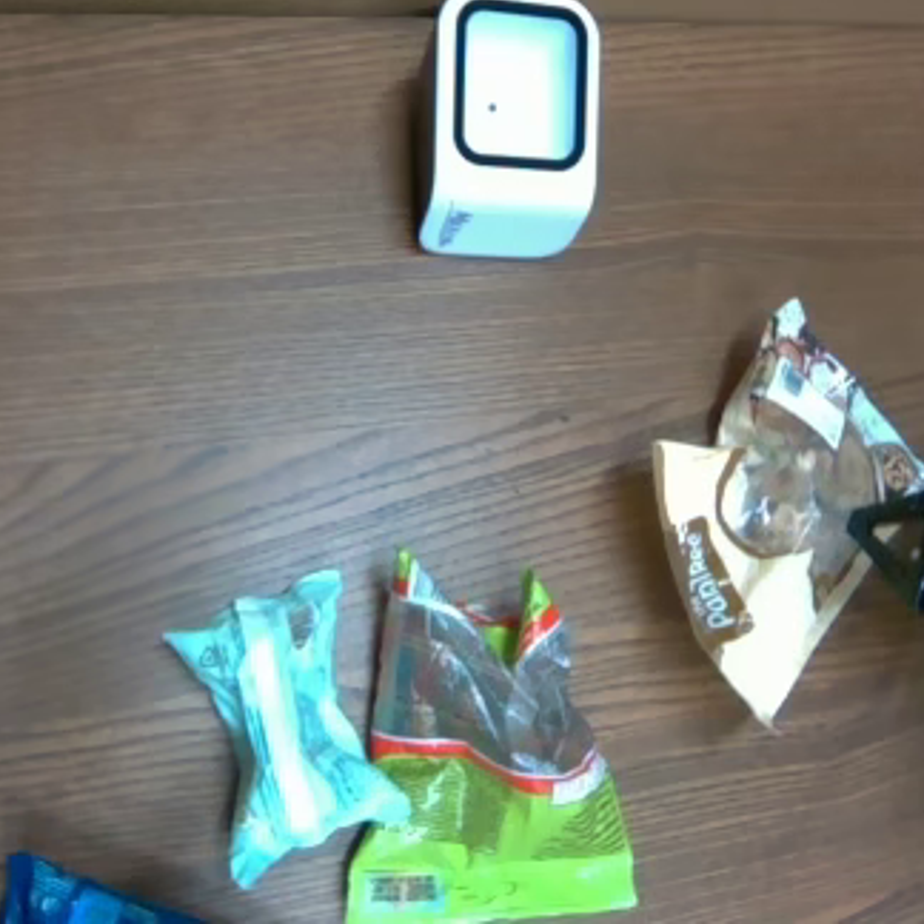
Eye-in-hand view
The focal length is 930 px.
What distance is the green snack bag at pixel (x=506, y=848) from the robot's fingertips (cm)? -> That's about 37.5 cm.
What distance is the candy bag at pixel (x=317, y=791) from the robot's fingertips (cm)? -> That's about 33.7 cm.
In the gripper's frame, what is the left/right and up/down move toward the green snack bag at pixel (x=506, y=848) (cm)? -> Shift 3.4 cm right and 29.8 cm down.
